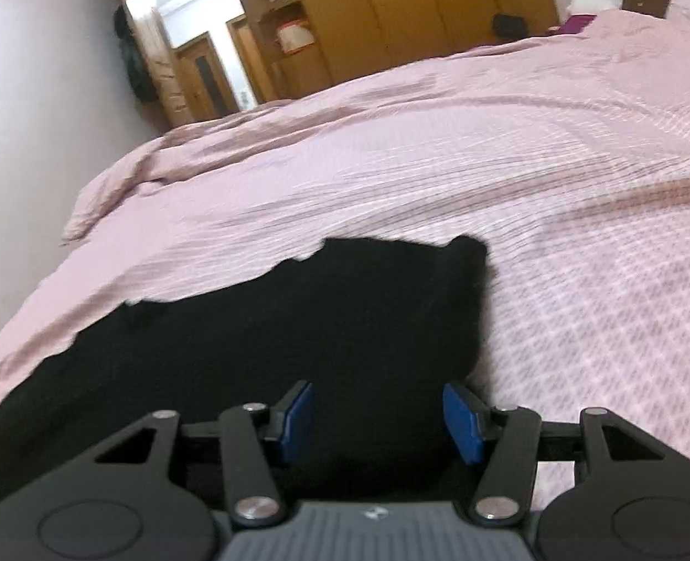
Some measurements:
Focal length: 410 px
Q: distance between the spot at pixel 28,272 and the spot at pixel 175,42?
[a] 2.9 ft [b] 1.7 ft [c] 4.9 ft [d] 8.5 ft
d
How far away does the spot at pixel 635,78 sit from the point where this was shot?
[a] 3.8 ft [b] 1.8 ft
b
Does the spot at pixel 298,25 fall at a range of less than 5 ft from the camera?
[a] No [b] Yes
a
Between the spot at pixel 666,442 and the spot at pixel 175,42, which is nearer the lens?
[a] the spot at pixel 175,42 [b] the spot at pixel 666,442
b
